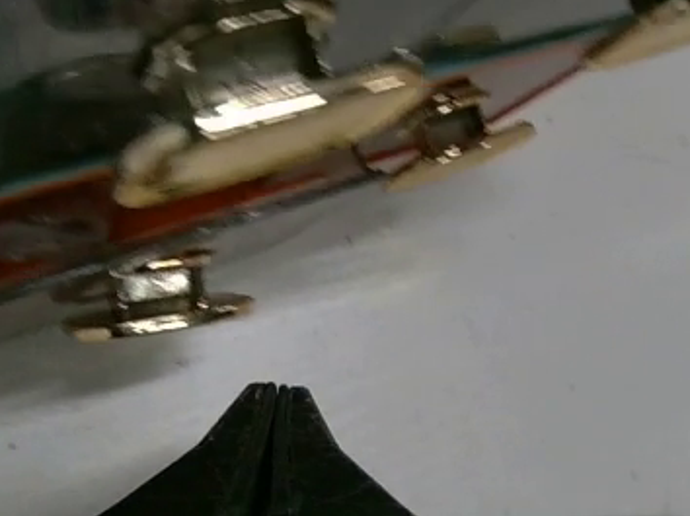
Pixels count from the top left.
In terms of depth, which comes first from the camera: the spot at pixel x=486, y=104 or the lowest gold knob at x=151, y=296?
The lowest gold knob at x=151, y=296.
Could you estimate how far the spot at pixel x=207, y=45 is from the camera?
8.0 cm.
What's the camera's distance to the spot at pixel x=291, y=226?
20.7 cm.
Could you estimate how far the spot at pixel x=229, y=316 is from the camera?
15.7 cm.
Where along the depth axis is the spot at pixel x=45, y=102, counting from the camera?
8.3 cm.
